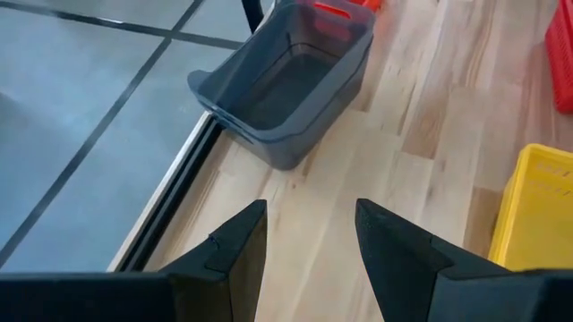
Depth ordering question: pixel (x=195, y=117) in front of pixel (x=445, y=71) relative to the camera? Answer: No
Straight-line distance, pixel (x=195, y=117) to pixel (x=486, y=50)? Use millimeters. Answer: 1417 mm
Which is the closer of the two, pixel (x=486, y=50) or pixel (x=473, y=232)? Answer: Pixel (x=473, y=232)
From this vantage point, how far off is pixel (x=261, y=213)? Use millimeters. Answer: 91 mm
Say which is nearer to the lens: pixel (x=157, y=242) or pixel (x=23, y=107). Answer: Pixel (x=157, y=242)
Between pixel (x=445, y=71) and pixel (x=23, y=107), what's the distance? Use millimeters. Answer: 2481 mm
